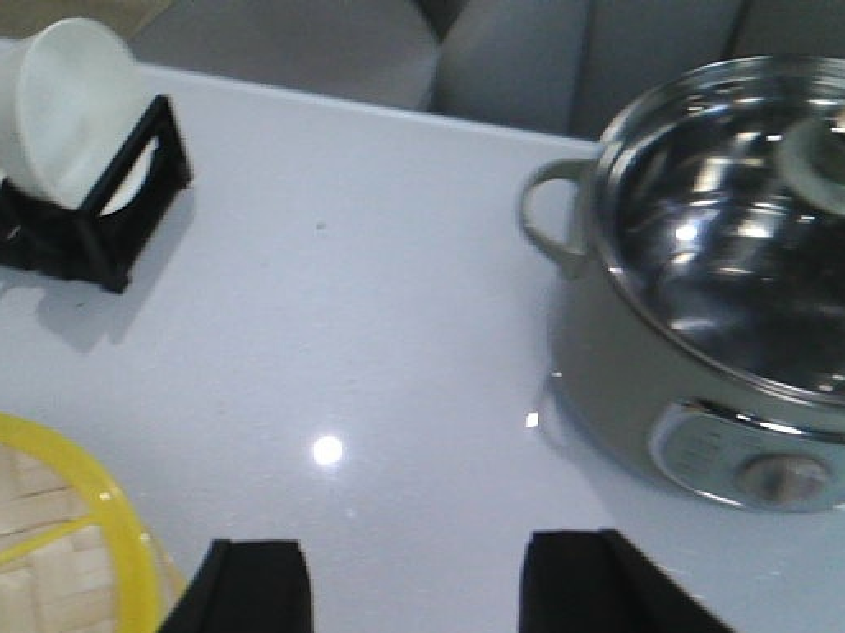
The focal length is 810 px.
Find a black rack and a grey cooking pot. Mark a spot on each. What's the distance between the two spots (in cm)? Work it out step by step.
Black rack: pixel (12, 229), depth ≈ 58.4 cm
Grey cooking pot: pixel (742, 148), depth ≈ 43.7 cm
Offset in the image plane ≈ 46.1 cm
Depth offset = 58.4 - 43.7 = 14.7 cm
Distance = √(offset in the image plane² + depth offset²) = √(46.1² + 14.7²) = 48.4 cm
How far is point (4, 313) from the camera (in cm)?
57.4
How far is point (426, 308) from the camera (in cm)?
57.3
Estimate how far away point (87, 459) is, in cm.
35.5
